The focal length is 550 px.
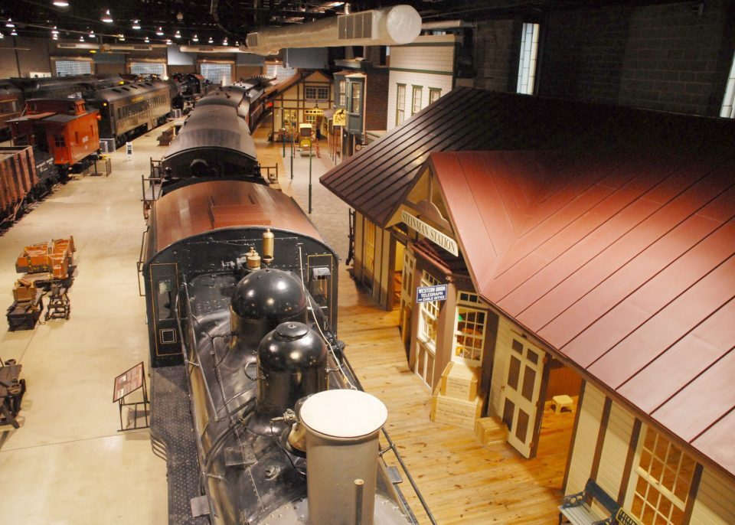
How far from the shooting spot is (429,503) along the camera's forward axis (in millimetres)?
8375

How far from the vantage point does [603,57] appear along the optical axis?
10836mm

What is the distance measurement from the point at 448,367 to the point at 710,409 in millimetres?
5507

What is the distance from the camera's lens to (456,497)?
8.55m

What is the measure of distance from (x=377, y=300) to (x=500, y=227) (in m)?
7.48

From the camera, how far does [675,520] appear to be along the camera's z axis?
22.7 ft

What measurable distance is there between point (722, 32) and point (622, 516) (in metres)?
7.16

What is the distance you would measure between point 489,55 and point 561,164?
6.09 metres

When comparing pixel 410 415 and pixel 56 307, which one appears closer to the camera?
pixel 410 415

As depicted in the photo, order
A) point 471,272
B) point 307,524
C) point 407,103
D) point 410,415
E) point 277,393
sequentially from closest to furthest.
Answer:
point 307,524 → point 277,393 → point 471,272 → point 410,415 → point 407,103

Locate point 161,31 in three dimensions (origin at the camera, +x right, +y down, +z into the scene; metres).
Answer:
(-12.86, -14.38, 33.97)

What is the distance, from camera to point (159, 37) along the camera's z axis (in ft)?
155

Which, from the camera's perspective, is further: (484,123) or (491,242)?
(484,123)

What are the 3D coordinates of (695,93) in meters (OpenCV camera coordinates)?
(5.26, -2.70, 8.73)

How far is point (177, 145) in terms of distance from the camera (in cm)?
1703

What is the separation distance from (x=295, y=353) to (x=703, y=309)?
4320 millimetres

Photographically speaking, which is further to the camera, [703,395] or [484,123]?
[484,123]

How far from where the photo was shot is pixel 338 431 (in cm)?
394

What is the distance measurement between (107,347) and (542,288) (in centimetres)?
1027

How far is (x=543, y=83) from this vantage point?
12.7 metres

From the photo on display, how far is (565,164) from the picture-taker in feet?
30.6

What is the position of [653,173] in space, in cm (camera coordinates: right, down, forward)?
(412, -129, 786)

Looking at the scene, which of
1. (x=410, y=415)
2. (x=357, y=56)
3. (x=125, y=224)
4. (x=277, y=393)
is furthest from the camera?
(x=357, y=56)
